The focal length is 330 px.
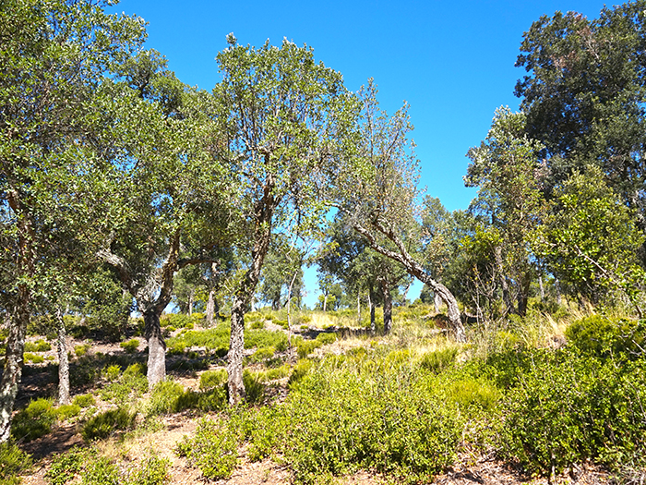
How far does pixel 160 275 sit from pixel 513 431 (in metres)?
11.8

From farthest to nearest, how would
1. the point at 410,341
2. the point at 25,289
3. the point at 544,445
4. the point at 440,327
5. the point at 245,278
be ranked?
the point at 440,327
the point at 410,341
the point at 245,278
the point at 25,289
the point at 544,445

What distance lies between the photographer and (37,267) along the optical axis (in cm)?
621

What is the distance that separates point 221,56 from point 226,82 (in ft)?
2.30

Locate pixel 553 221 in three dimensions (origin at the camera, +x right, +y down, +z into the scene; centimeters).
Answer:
(889, -83, 1356)

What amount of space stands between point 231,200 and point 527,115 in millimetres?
24897

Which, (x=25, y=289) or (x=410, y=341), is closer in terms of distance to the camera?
(x=25, y=289)

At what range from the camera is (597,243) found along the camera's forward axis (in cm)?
614

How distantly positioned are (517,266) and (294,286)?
116ft

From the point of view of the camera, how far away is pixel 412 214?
47.2ft

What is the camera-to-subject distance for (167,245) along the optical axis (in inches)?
538

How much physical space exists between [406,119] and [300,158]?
6491 millimetres

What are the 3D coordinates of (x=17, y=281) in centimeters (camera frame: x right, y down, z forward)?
(-565, 71, 587)

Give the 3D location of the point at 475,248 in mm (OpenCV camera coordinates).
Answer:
(5880, 248, 13375)

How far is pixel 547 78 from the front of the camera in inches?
932

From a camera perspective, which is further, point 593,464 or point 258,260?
point 258,260

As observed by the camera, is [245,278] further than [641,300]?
Yes

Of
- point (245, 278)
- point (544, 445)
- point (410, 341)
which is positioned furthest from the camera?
point (410, 341)

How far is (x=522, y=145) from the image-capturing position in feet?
54.1

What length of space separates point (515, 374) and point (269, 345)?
15.0 m

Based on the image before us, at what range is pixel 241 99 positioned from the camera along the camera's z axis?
967cm

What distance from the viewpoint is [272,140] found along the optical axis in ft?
30.8

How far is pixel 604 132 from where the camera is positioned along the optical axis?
1984 cm
